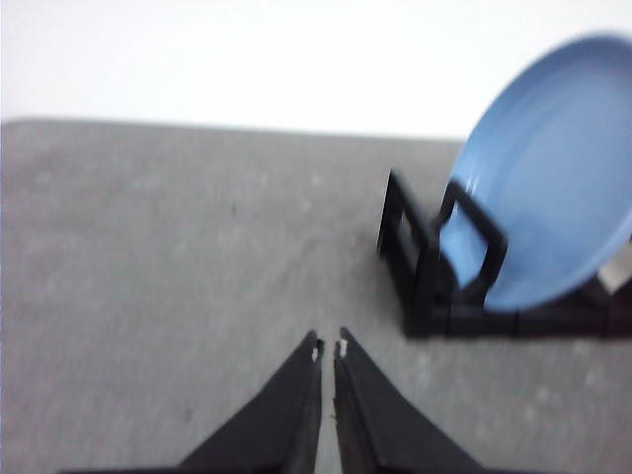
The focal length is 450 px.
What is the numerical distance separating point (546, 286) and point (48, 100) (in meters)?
0.723

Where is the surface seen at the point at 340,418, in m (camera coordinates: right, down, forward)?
(0.003, 0.041, 0.102)

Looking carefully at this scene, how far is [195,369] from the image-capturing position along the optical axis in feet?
0.913

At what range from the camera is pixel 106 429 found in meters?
0.238

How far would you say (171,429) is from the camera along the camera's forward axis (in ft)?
0.791

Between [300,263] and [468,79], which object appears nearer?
[300,263]

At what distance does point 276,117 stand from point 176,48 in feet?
0.564

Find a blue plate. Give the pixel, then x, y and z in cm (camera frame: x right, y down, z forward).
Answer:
[558, 178], at (16.8, -4.3, 33.0)

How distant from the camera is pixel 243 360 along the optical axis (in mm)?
287

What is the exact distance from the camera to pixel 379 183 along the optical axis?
56.3 cm

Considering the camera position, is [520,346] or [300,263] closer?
[520,346]

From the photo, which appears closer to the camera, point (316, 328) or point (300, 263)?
point (316, 328)

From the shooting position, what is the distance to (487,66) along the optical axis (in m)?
0.694

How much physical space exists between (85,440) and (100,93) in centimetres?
59.2

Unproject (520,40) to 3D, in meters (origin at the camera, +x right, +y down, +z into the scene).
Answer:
(0.288, -0.294, 0.678)

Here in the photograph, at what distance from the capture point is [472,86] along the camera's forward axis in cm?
70.9

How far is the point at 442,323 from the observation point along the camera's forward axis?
31.9 centimetres

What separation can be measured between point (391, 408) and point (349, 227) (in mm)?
373
